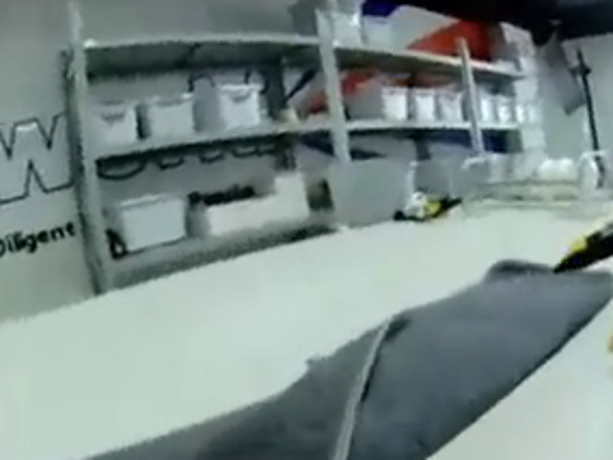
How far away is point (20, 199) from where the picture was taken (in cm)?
209.1

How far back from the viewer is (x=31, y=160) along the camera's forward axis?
7.006 feet

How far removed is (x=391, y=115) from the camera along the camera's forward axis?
70.06 inches

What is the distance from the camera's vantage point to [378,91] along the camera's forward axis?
1.752 m

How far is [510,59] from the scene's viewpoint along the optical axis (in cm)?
239.1

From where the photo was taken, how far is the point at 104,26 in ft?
6.458

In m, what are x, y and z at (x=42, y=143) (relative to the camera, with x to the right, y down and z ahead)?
(-1.432, -0.514, 2.175)

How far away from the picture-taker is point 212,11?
2.307 m

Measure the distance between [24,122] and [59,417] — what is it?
7.945ft

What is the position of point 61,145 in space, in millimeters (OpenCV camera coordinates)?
(-1345, -503, 2251)

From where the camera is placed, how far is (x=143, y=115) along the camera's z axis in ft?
5.649

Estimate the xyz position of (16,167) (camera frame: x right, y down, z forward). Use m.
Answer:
(-1.541, -0.386, 2.081)

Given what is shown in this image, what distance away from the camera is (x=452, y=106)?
2.024 meters
